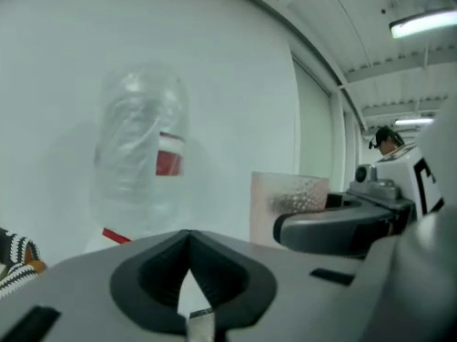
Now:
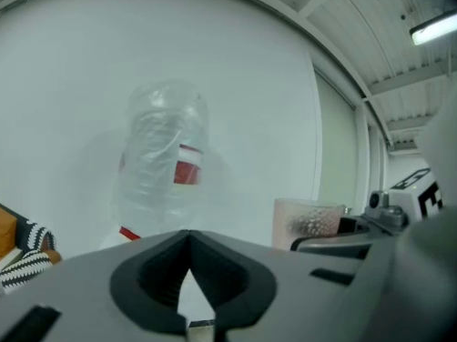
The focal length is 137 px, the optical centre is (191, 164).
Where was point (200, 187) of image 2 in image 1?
[183, 178]
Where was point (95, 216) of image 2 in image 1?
[74, 218]
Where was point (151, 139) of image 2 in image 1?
[128, 128]
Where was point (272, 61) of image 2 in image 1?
[251, 49]
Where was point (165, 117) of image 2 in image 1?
[142, 102]
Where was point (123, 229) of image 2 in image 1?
[106, 231]
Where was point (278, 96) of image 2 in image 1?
[257, 84]
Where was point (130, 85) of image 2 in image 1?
[103, 73]
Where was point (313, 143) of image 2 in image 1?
[291, 129]
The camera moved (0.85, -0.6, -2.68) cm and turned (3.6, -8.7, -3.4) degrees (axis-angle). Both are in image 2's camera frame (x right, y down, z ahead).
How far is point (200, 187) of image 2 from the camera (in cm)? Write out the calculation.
In image 1: (183, 178)
Lens distortion: small
Without the rotation = (183, 178) rotated by (-3.6, 8.7, 3.4) degrees = (203, 187)
Shift in x = 203 - 200 = 3 px, too small to triangulate
Depth by eye ≈ 61.2 cm
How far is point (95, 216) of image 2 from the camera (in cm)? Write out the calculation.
In image 1: (74, 218)
Lens distortion: too large to triangulate
Depth by eye ≈ 51.6 cm
